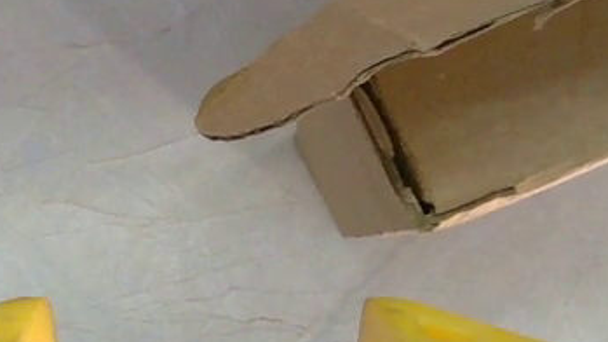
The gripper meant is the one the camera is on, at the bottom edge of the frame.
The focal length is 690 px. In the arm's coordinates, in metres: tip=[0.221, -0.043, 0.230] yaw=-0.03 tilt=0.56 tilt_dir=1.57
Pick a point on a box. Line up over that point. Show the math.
Box: pixel (466, 81)
Going straight down, the gripper lands at: (216, 205)
Error right in the picture ≈ 0.057 m
Error up in the picture ≈ 0.039 m
Picture right, in the arm's axes = (cos(yaw), sin(yaw)) = (cos(-0.03), sin(-0.03)) = (1.000, -0.030)
Picture up, in the arm's axes = (-sin(yaw), cos(yaw)) = (0.030, 1.000)
Move = error right × picture right + error up × picture up = 0.057 × (1.000, -0.030) + 0.039 × (0.030, 1.000) = (0.058, 0.037) m
Target = tip + move = (0.221, -0.043) + (0.058, 0.037) = (0.279, -0.006) m
Distance to move = √(0.058² + 0.037²) = 0.069 m
Lined up to begin with (within 0.02 m)? 0.069 ≥ 0.02, so no
